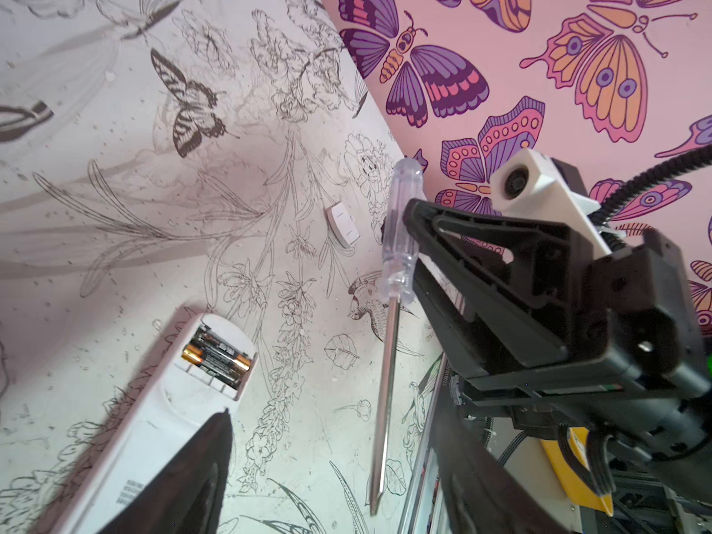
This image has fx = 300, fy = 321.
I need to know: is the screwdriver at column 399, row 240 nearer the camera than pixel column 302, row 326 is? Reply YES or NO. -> YES
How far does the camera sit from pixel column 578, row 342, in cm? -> Roughly 11.9 cm
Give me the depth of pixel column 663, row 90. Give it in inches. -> Roughly 17.4 in
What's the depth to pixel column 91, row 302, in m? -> Roughly 0.164 m
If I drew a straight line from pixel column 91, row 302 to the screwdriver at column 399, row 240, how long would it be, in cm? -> Roughly 17.9 cm
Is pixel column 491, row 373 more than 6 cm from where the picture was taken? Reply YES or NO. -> YES
